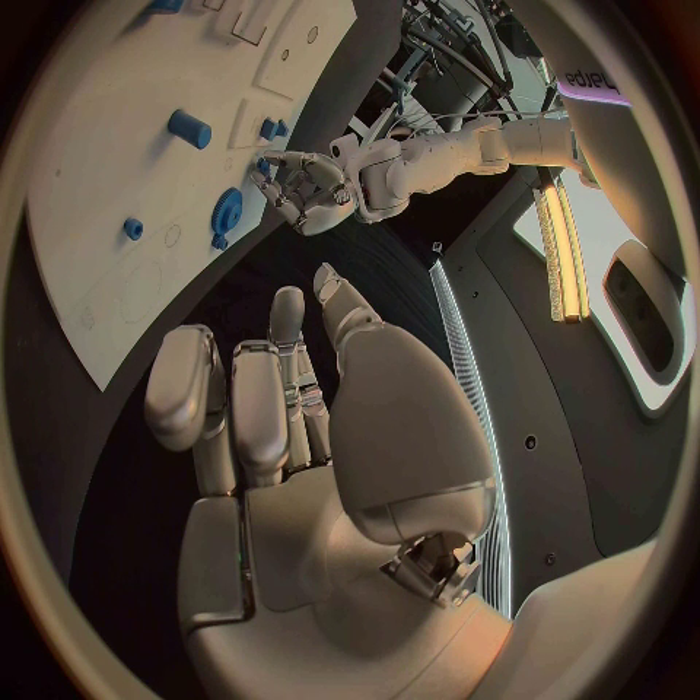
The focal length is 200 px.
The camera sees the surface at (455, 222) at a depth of 2.61 metres.
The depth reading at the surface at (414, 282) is 2.29 metres.
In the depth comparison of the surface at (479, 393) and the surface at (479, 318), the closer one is the surface at (479, 393).
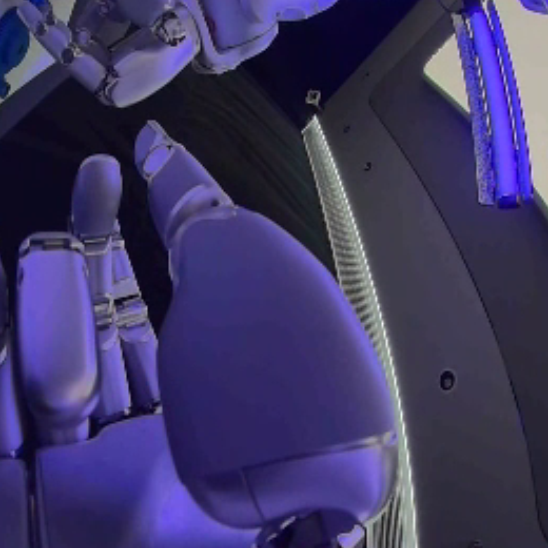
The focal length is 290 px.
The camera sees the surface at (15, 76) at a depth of 0.20 metres.
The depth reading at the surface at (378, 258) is 2.06 metres.
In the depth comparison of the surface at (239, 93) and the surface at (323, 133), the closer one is the surface at (239, 93).
